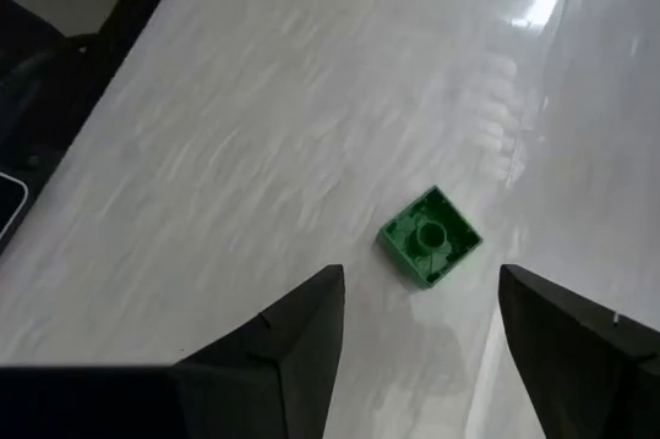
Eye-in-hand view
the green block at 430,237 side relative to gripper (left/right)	Right
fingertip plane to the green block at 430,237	6.4 centimetres
